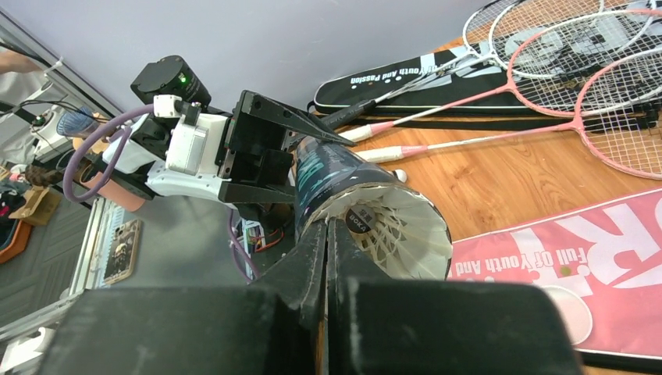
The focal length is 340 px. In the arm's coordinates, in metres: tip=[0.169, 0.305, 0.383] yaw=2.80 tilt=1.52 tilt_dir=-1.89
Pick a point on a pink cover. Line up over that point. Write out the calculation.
Pink cover: at (587, 250)
Where the gripper would land: (425, 358)
Error right in the picture ~ 0.215 m
Error up in the picture ~ 0.105 m
Picture right, in the arm's axes = (cos(yaw), sin(yaw)) = (cos(2.80), sin(2.80)) = (-0.942, 0.335)
Picture up, in the arm's axes = (-sin(yaw), cos(yaw)) = (-0.335, -0.942)
Move = error right * picture right + error up * picture up = 0.215 * (-0.942, 0.335) + 0.105 * (-0.335, -0.942) = (-0.238, -0.027) m
Target = tip + move = (0.169, 0.305) + (-0.238, -0.027) = (-0.069, 0.278) m
Distance to move = sqrt((-0.238)**2 + (-0.027)**2) = 0.240 m
Lined up to begin with (within 0.02 m)? 0.240 >= 0.02, so no
